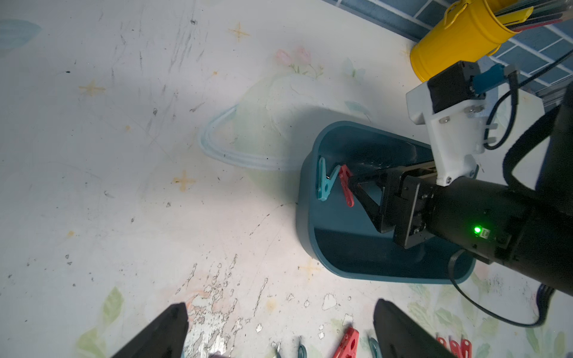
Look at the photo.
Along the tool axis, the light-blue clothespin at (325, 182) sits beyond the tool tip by 17.4 cm.
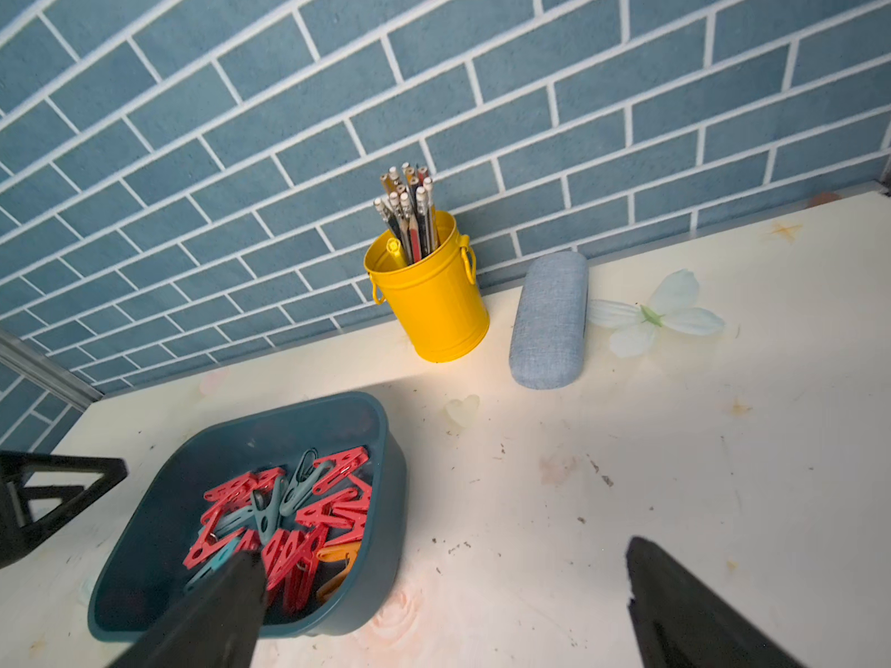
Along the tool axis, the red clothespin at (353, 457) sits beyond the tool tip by 20.8 cm.
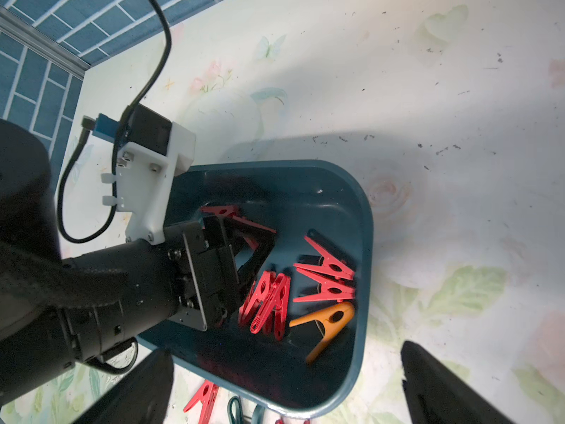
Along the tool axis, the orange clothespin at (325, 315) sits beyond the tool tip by 8.8 cm.
